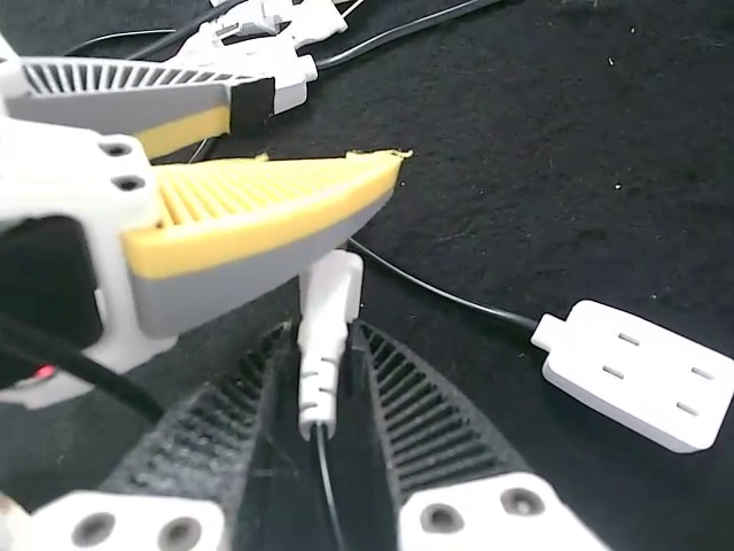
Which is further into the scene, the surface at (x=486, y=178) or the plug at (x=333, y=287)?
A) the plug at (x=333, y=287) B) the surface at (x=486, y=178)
B
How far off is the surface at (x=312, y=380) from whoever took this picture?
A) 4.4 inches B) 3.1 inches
A
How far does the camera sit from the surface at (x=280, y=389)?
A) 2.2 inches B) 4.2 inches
B
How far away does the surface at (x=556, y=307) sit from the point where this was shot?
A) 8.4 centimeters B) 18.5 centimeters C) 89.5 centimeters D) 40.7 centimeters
B
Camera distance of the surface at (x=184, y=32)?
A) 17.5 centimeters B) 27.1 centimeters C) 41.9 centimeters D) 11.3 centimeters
B
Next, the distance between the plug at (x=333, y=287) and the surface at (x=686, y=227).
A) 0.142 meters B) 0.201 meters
A
